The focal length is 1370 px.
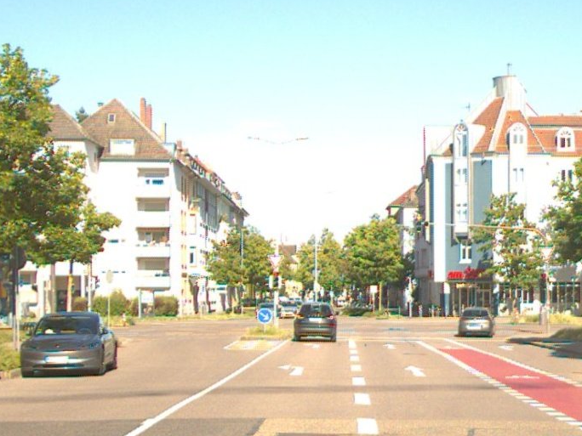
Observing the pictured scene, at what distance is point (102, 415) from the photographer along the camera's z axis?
65.5ft

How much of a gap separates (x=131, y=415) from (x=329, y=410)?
9.56 feet

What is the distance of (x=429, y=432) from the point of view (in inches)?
662

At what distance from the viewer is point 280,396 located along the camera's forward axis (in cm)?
2352

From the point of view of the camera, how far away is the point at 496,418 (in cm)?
1907

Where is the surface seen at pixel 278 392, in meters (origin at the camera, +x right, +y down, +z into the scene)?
(-0.22, 3.01, 24.97)

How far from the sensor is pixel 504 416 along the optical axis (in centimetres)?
1974

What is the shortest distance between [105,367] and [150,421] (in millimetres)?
15020

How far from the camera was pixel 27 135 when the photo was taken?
34395 mm

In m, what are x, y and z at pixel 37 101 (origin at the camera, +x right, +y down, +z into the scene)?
(-6.29, -2.76, 36.00)

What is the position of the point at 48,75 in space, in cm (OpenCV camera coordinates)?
(-626, -354, 3742)

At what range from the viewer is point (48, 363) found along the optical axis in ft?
107

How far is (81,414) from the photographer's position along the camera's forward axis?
20448 millimetres

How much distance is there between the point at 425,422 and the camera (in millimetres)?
18221
